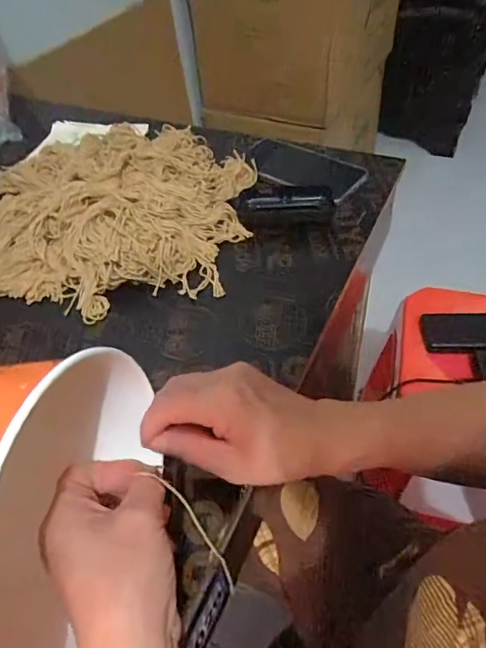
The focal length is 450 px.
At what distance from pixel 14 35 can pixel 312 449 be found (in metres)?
0.90

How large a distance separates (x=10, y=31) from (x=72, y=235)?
56.8cm

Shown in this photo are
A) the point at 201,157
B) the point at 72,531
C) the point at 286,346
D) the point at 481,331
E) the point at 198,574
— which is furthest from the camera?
the point at 481,331

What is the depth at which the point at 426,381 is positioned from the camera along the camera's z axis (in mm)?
767

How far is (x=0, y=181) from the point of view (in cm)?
58.9

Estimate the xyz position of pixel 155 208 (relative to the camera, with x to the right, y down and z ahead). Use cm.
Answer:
(-9.6, -12.9, 48.1)

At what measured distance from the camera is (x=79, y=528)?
0.815 ft

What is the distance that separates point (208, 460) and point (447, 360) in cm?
60.9

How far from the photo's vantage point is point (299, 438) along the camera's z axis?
29.3cm

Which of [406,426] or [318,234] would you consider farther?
[318,234]

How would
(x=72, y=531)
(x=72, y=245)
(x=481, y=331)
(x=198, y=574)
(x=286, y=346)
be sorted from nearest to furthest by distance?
(x=72, y=531)
(x=198, y=574)
(x=286, y=346)
(x=72, y=245)
(x=481, y=331)

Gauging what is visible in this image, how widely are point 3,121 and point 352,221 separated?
21.52 inches

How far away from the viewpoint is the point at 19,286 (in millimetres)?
464

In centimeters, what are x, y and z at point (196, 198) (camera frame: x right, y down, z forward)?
(-5.4, -14.8, 51.2)

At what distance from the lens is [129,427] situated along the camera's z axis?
31.7cm

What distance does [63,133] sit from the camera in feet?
2.18

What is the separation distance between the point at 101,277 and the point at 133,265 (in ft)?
0.12

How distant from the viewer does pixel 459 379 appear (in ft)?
2.50

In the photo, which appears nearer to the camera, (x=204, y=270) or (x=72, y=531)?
(x=72, y=531)

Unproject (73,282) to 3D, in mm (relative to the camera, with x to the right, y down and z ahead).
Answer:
(-179, -44, 464)

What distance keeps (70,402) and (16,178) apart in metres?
0.40

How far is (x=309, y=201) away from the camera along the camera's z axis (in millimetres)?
520

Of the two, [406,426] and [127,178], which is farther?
[127,178]
